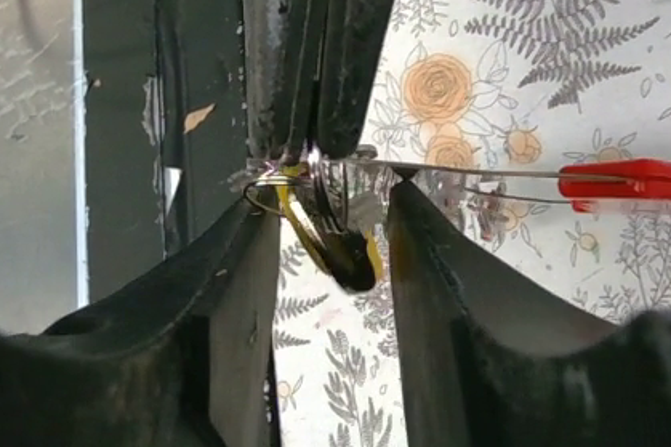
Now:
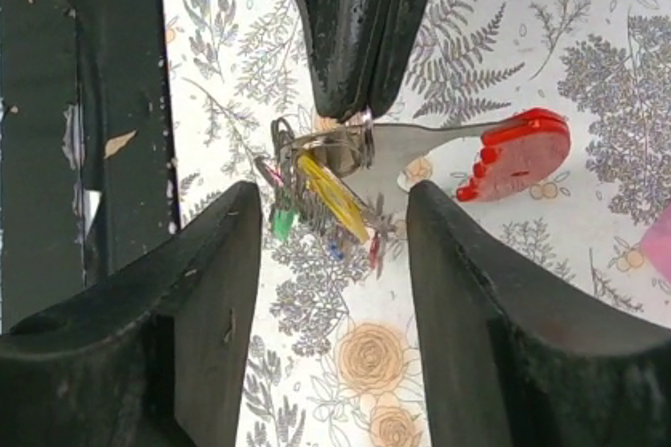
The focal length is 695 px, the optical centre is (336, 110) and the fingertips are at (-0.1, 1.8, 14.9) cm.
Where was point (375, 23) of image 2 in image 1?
[309, 12]
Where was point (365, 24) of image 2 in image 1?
[293, 15]
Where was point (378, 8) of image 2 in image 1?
out of view
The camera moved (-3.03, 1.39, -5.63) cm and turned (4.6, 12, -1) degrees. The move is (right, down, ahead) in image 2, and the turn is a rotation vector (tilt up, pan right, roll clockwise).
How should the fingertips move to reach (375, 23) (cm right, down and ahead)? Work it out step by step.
Match in image 1: (309, 12)
Lens distortion: small
Without the rotation = (309, 12) rotated by (-4.6, -12, 1) degrees = (162, 65)
Disparity in x = 162 − 375 = -213 px
Pixels from centre = 162 − 336 = -174 px
Depth = (focal length × move right − pixels from centre × move ahead) ÷ disparity = (695 × (-3.03) − (-174) × (-5.63)) ÷ (-213) = (-2105.85 − 979.62) ÷ (-213) = -3085.47 ÷ (-213) = 14.5 cm
Right of the camera = (x − centre x) × depth ÷ focal length = (375 − 336) × 14.5 ÷ 695 = 0.8 cm
Down from the camera = (y − centre y) × depth ÷ focal length = (23 − 110) × 14.5 ÷ 695 = -1.8 cm
Offset = (right, down, depth) − fingertips = (0.8, -1.8, 14.5) − (-0.1, 1.8, 14.9) = (0.9, -3.6, -0.4) cm
If I closed now, would that point be between the fingertips? no
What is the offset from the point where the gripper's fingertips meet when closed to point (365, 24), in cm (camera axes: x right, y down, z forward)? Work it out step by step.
Match in image 1: (293, 15)
Lens distortion: small
Without the rotation = (293, 15) rotated by (-4.6, -12, 1) degrees = (145, 67)
Disparity in x = 145 − 365 = -220 px
Pixels from centre = 145 − 336 = -191 px
Depth = (focal length × move right − pixels from centre × move ahead) ÷ disparity = (695 × (-3.03) − (-191) × (-5.63)) ÷ (-220) = (-2105.85 − 1075.33) ÷ (-220) = -3181.18 ÷ (-220) = 14.5 cm
Right of the camera = (x − centre x) × depth ÷ focal length = (365 − 336) × 14.5 ÷ 695 = 0.6 cm
Down from the camera = (y − centre y) × depth ÷ focal length = (24 − 110) × 14.5 ÷ 695 = -1.8 cm
Offset = (right, down, depth) − fingertips = (0.6, -1.8, 14.5) − (-0.1, 1.8, 14.9) = (0.7, -3.6, -0.4) cm
If I closed now, would that point be between the fingertips? no
